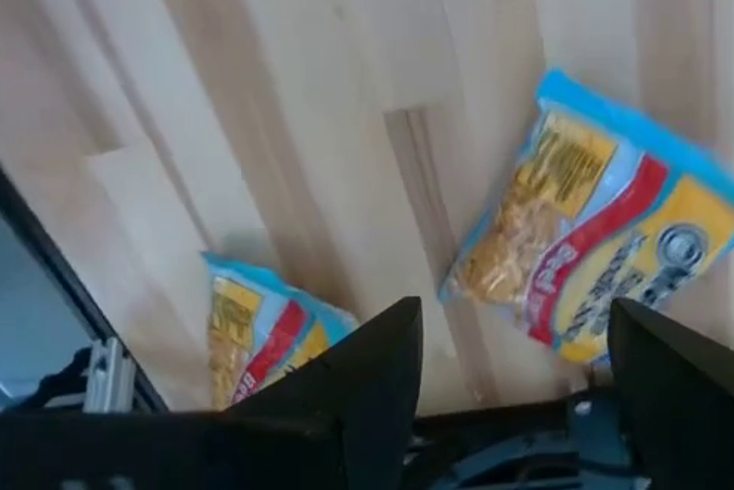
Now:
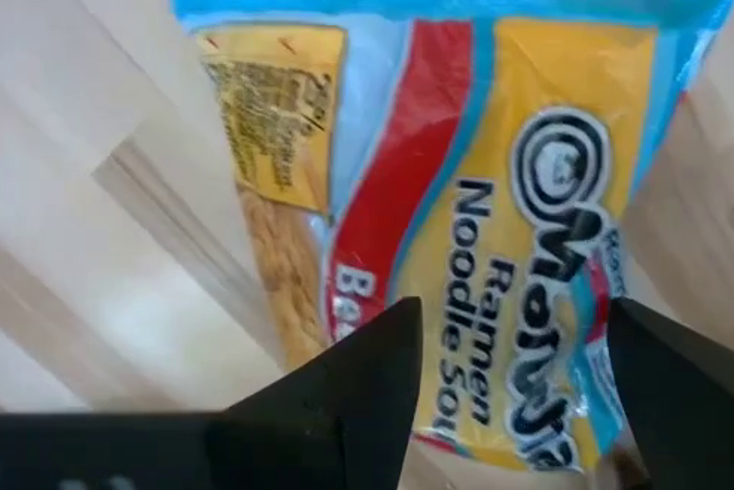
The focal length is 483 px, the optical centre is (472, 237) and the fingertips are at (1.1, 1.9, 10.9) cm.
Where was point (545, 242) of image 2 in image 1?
[665, 271]
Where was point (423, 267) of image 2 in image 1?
[597, 259]
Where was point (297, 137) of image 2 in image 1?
[577, 182]
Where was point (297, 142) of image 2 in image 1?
[576, 184]
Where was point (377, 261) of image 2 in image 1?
[582, 249]
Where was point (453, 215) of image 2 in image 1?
[622, 243]
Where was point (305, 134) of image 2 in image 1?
[581, 182]
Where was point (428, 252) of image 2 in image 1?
[602, 254]
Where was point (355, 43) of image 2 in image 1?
[618, 151]
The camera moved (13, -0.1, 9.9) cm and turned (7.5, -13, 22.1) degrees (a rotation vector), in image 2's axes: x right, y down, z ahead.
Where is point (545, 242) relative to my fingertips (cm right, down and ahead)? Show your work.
Match in image 1: (665, 271)
Lens distortion: small
Without the rotation = (665, 271) rotated by (-7.5, 13, -22.1) degrees = (818, 233)
Shift in x = 818 − 545 = 273 px
Pixels from centre = 818 − 472 = 346 px
Depth = (focal length × move right − pixels from centre × move ahead) / shift = (483 × 13 − 346 × 9.9) / 273 = (6279 − 3425.4) / 273 = 2853.6 / 273 = 10.5 cm
Right of the camera = (x − centre x) × depth / focal length = (545 − 472) × 10.5 / 483 = 1.6 cm
Down from the camera = (y − centre y) × depth / focal length = (242 − 237) × 10.5 / 483 = 0.1 cm
Offset = (right, down, depth) − fingertips = (1.6, 0.1, 10.5) − (1.1, 1.9, 10.9) = (0.5, -1.8, -0.4) cm
Is that point where the fingertips would close? no
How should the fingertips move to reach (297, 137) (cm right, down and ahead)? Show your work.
Match in image 1: (577, 182)
Lens distortion: small
Without the rotation = (577, 182) rotated by (-7.5, 13, -22.1) degrees = (676, 183)
Shift in x = 676 − 297 = 379 px
Pixels from centre = 676 − 472 = 204 px
Depth = (focal length × move right − pixels from centre × move ahead) / shift = (483 × 13 − 204 × 9.9) / 379 = (6279 − 2019.6) / 379 = 4259.4 / 379 = 11.2 cm
Right of the camera = (x − centre x) × depth / focal length = (297 − 472) × 11.2 / 483 = -4.1 cm
Down from the camera = (y − centre y) × depth / focal length = (137 − 237) × 11.2 / 483 = -2.3 cm
Offset = (right, down, depth) − fingertips = (-4.1, -2.3, 11.2) − (1.1, 1.9, 10.9) = (-5.2, -4.2, 0.3) cm
Is that point where the fingertips would close? no
